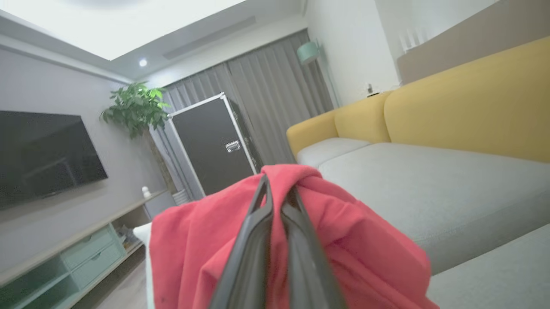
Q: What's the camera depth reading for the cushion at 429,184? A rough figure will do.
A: 0.7m.
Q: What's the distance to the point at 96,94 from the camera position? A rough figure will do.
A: 2.5m.
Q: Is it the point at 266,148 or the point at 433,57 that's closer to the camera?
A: The point at 433,57.
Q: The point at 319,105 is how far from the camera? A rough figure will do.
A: 3.5m.
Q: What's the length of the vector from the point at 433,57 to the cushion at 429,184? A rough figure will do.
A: 1.1m.
